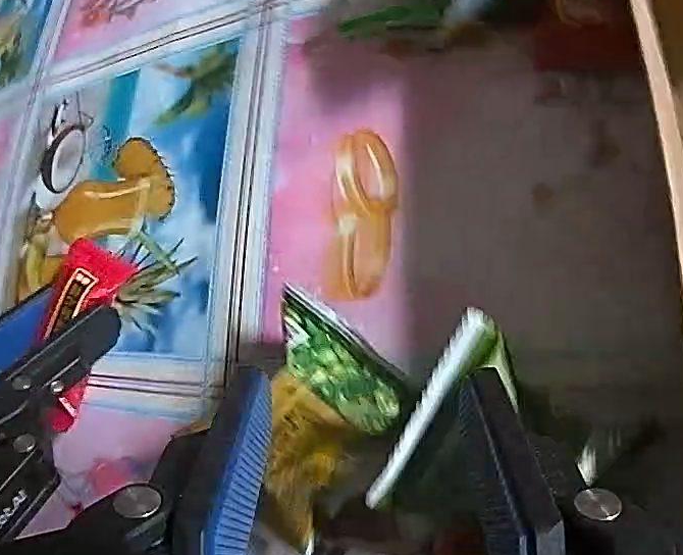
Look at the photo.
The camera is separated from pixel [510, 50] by 18.0 centimetres.
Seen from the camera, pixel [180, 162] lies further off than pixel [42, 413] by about 4.8 centimetres.
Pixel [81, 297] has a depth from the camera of 21.8 centimetres.
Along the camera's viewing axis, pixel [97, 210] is 24.6 centimetres out.
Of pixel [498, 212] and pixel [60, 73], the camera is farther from pixel [60, 73].
